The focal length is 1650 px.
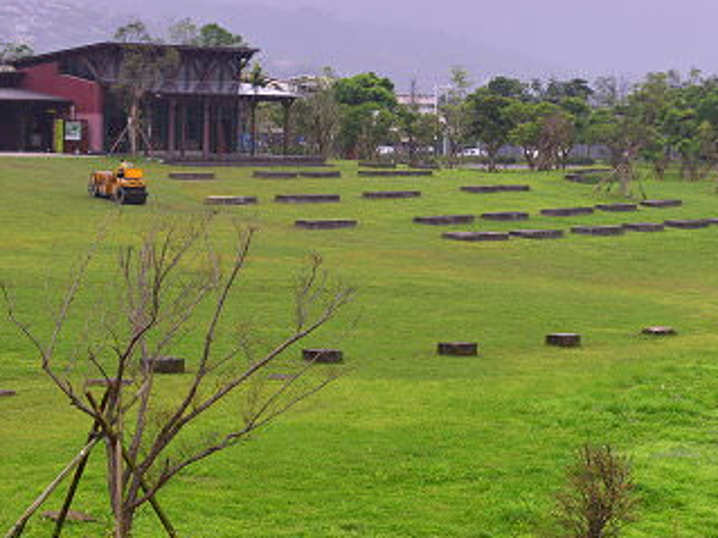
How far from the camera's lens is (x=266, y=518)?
30.6m

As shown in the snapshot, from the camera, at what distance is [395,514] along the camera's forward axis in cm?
3145

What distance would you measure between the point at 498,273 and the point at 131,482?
46856 mm

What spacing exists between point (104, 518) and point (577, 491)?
34.2 ft

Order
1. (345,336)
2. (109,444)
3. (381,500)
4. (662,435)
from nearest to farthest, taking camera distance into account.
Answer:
(109,444), (381,500), (662,435), (345,336)

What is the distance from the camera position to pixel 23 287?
2321 inches

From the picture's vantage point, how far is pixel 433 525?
101 feet

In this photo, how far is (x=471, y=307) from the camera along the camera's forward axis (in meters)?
61.1

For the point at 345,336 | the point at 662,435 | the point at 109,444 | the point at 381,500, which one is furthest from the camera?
the point at 345,336

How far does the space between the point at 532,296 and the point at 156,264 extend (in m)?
38.1

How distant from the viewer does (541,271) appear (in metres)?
75.2

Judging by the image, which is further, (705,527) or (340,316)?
(340,316)

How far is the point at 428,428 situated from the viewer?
39180 millimetres

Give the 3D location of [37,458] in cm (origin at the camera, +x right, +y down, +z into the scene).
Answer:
(-661, 389, 3371)

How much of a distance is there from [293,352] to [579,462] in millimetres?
24915

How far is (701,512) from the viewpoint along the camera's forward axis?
32987 millimetres

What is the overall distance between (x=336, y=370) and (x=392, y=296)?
53.8ft

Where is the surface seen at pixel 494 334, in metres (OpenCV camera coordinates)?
(4.49, 2.18, 55.40)

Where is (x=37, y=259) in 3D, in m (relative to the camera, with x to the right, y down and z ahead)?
(-13.08, -0.36, 66.74)

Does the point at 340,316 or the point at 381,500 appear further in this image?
the point at 340,316

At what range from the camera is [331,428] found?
3867 cm

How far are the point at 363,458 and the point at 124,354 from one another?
10.2 m
